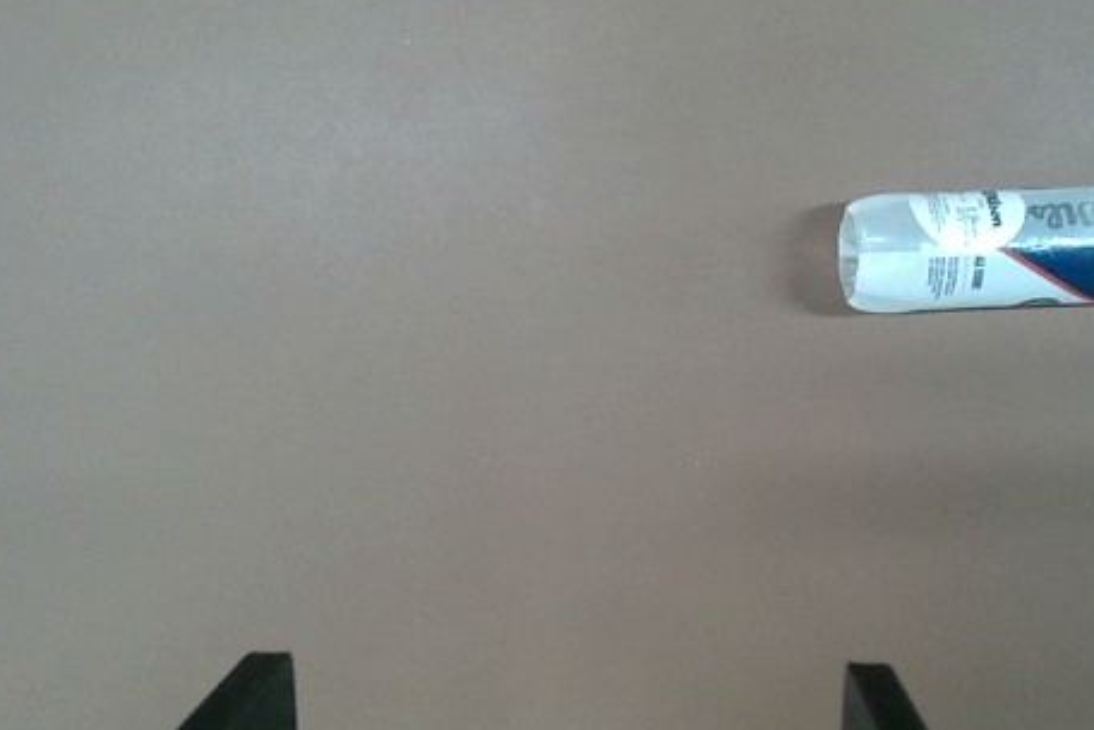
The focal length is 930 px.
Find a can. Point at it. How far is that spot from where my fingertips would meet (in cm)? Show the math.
Where the fingertips would meet: pixel (570, 715), depth ≈ 16.4 cm
Can: pixel (1092, 243), depth ≈ 55.8 cm
Forward = object depth - fingertip depth = 55.8 - 16.4 = 39.4 cm
Right of the fingertips ≈ 29.0 cm
Down from the fingertips ≈ -13.4 cm
Distance = √(forward² + right² + down²) = √(39.4² + 29.0² + (-13.4)²) = 50.7 cm
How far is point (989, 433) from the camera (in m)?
0.651
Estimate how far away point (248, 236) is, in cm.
64.3
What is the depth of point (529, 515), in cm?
66.8
